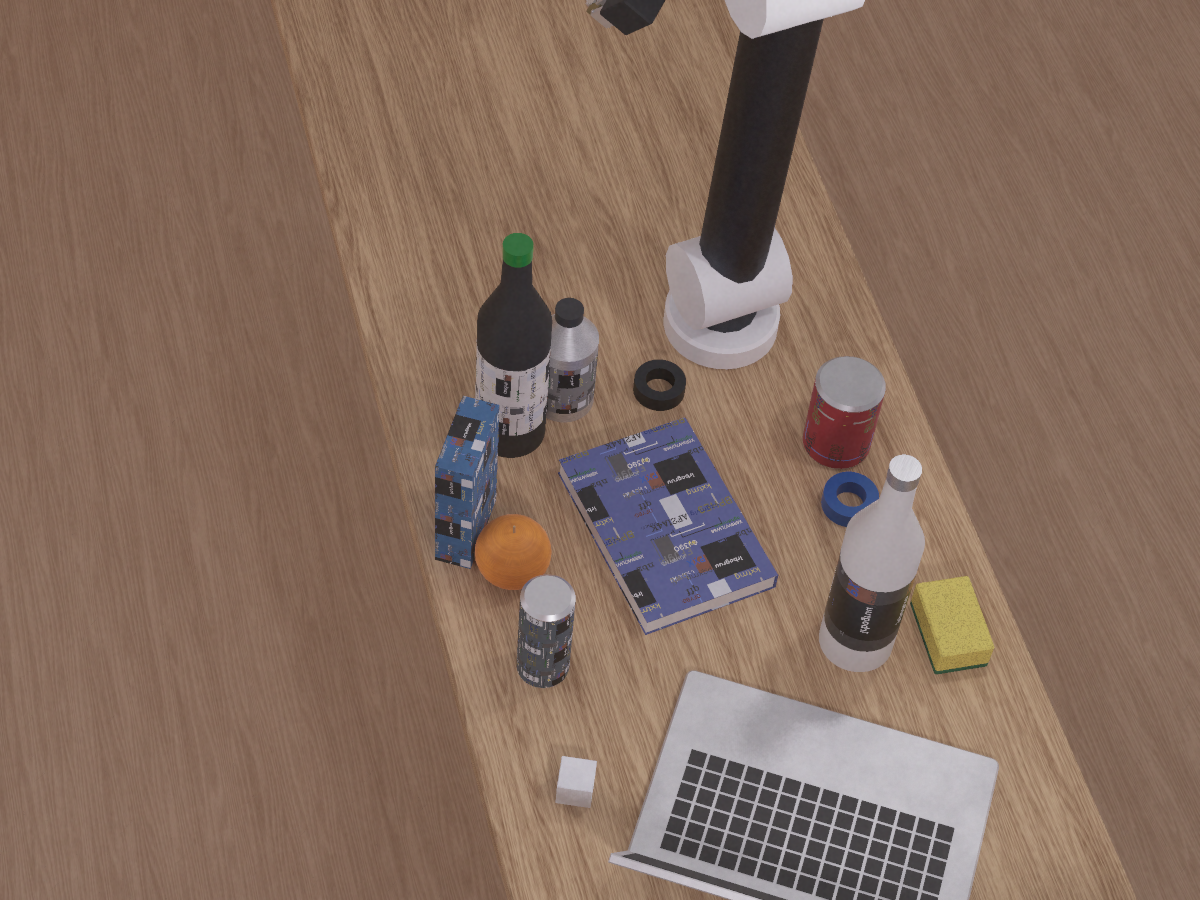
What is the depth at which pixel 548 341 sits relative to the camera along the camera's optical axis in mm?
2265

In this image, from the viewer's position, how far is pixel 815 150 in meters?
3.675

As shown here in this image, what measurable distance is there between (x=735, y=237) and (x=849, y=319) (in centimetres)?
25.7

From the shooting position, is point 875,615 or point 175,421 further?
point 175,421

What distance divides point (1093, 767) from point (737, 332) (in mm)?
945

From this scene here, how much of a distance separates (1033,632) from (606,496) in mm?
1032

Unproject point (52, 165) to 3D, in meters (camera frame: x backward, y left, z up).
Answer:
(-3.557, 0.871, 0.453)

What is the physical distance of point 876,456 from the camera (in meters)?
2.418

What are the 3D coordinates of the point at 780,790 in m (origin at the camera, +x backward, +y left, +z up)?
(-2.159, -0.174, -0.329)

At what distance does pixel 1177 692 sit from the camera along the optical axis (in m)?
3.102

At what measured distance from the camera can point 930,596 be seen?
2270mm

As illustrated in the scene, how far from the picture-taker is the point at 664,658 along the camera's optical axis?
2253 millimetres

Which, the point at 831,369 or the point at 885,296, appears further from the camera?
the point at 885,296

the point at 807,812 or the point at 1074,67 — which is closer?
the point at 807,812

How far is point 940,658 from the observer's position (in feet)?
7.332

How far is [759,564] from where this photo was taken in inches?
90.44

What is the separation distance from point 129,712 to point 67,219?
895mm

